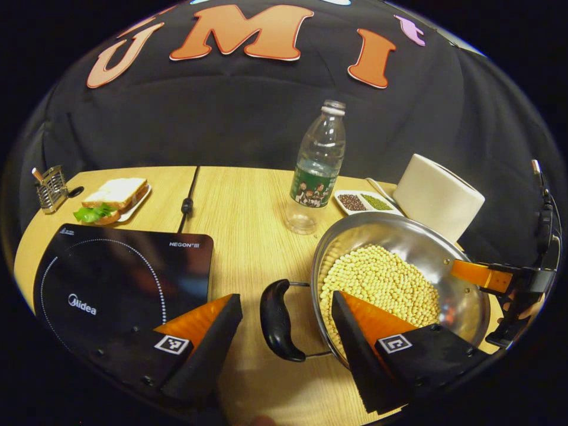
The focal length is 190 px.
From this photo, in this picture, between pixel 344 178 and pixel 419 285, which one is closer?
pixel 419 285

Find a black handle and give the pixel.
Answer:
[277,319]

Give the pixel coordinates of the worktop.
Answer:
(247,213)

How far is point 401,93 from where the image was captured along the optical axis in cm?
36.5

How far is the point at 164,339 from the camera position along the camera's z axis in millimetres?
60

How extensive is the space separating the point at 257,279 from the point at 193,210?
0.618ft

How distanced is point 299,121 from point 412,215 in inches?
15.88

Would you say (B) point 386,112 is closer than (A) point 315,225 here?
No

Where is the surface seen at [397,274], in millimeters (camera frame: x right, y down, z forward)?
(168, 103, 230)

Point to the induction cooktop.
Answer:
(122, 277)

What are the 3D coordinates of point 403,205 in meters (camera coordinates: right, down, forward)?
(0.299, -0.023, 0.405)

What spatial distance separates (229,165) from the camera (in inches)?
21.25

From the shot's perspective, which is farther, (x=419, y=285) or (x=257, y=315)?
(x=419, y=285)

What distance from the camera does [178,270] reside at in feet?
0.52

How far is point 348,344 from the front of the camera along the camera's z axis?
8.4 cm

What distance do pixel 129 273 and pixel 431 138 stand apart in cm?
80.4

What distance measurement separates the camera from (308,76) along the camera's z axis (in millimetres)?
376

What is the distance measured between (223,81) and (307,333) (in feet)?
2.00

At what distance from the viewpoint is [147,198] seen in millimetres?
316

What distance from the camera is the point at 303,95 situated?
42.0cm
